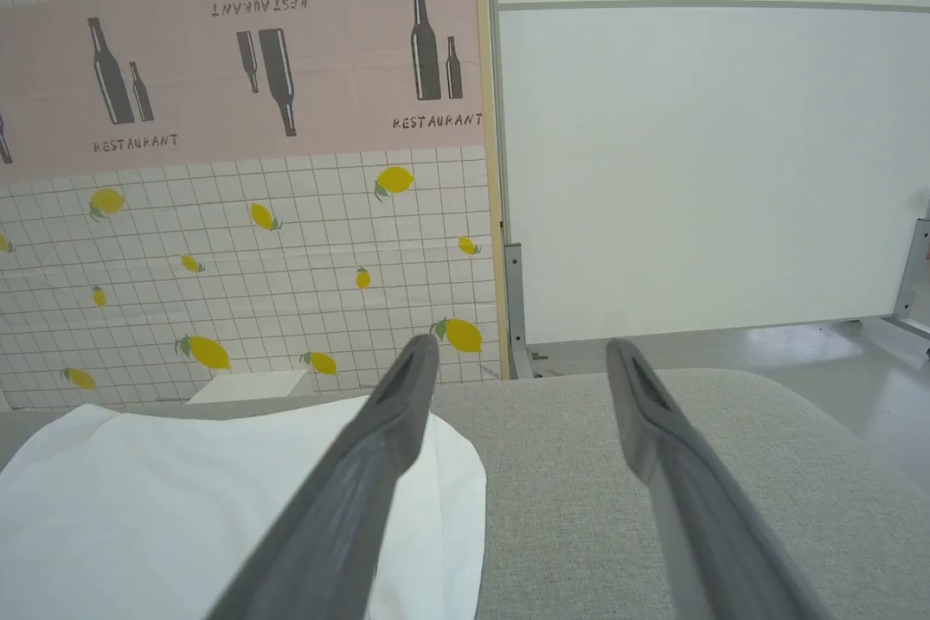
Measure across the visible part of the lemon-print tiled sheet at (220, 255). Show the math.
Real size ≈ 47.4 cm
Endpoints: (214, 163), (229, 372)
Size in the image = √((229 - 214)² + (372 - 163)²) = 210 px
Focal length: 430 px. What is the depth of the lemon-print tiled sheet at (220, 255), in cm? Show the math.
Distance from the camera = focal length × real size / size in the image = 430 × 47.4 / 210 = 97.1 cm
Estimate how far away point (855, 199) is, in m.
1.078
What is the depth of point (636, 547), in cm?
26.4
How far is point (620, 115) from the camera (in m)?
0.975
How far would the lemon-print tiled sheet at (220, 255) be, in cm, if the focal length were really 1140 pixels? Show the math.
Distance from the camera = focal length × real size / size in the image = 1140 × 47.4 / 210 = 257.3 cm
